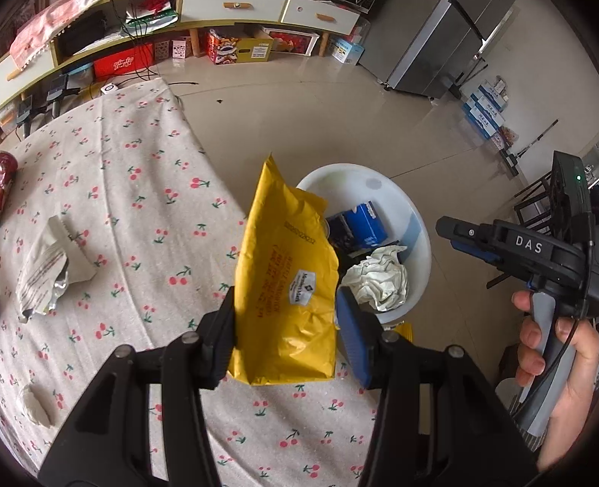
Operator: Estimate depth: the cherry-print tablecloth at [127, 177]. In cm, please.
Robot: That's 16.6 centimeters.
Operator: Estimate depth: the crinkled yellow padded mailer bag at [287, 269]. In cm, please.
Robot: That's 12.2 centimeters.
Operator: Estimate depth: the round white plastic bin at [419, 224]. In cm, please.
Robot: That's 27.6 centimeters.
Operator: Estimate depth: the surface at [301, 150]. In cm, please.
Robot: That's 69.4 centimeters.
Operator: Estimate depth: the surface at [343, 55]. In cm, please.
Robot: That's 111.7 centimeters.
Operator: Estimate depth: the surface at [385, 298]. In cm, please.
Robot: That's 22.6 centimeters.
